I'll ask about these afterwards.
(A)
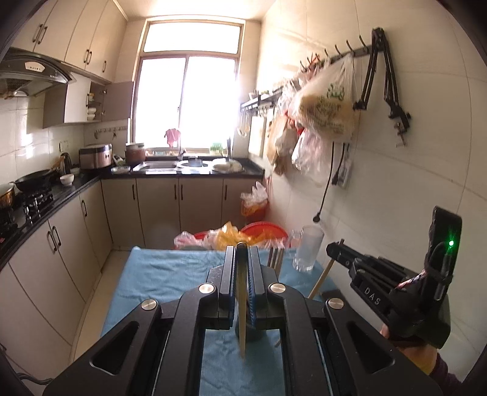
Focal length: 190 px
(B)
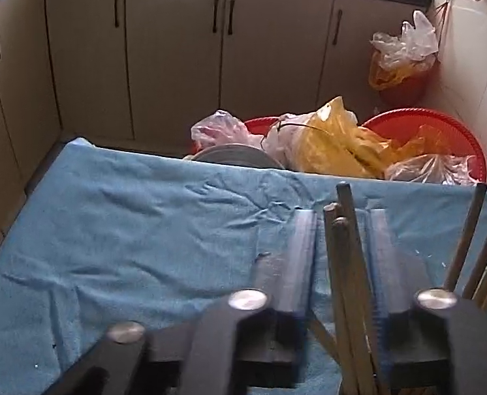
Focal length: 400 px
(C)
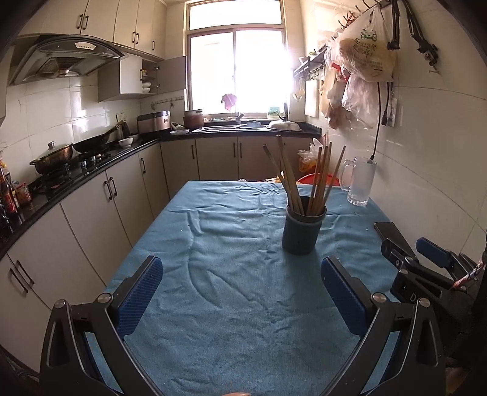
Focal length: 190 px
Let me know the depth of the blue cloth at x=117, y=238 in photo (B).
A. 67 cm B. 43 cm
B
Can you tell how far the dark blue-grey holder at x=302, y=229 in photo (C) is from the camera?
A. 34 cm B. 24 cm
A
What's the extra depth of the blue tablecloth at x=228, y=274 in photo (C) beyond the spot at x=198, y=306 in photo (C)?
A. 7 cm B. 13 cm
A
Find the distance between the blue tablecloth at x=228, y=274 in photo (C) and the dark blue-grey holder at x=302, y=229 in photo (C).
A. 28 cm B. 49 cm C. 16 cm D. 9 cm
C
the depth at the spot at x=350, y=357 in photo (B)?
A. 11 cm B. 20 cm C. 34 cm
B
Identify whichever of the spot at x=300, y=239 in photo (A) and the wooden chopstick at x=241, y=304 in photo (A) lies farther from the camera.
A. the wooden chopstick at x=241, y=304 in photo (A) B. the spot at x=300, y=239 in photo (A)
B
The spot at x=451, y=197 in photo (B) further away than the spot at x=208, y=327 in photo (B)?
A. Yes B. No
A
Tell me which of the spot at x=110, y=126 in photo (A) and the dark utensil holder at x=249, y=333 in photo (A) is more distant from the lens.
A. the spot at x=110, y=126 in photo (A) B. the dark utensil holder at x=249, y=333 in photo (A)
A
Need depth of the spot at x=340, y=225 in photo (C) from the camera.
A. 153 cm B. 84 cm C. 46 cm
C
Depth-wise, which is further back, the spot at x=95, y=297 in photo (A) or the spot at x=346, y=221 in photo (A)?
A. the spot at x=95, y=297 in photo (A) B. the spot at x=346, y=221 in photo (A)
A
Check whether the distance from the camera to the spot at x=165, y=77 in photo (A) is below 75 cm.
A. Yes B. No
B
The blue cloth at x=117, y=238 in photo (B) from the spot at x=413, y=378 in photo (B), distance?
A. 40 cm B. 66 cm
A
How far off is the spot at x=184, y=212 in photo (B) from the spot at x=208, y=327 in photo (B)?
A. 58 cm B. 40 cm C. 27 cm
B
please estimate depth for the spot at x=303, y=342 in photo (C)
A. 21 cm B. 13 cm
A
